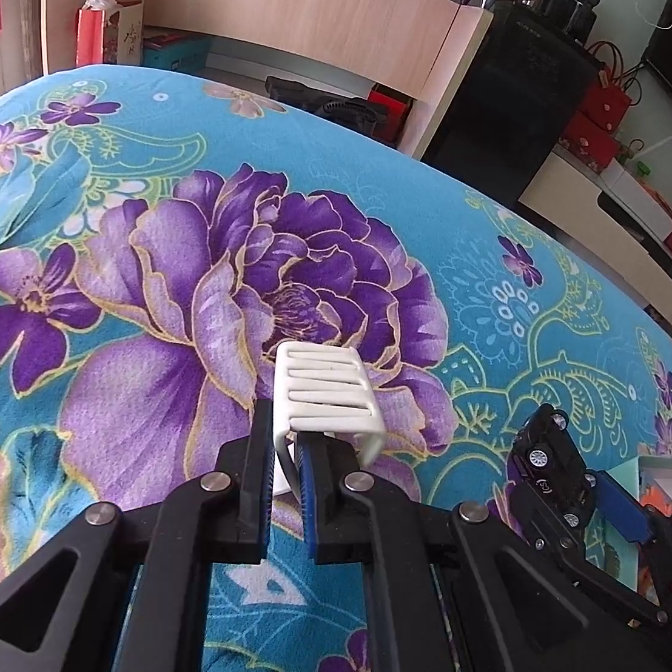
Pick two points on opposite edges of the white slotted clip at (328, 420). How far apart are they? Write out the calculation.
Physical size ≈ 3.3 cm
Endpoints: (273, 420), (383, 420)
Size in pixels = 383 - 273 = 110 px
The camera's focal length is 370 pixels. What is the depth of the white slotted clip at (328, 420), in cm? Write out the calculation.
Depth = focal length * physical size / size in pixels = 370 * 3.3 / 110 = 11.1 cm
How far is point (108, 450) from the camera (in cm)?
11.7
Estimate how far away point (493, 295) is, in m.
0.213
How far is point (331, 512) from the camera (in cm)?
7.1
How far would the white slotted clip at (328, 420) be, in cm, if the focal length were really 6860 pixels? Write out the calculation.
Depth = focal length * physical size / size in pixels = 6860 * 3.3 / 110 = 205.8 cm
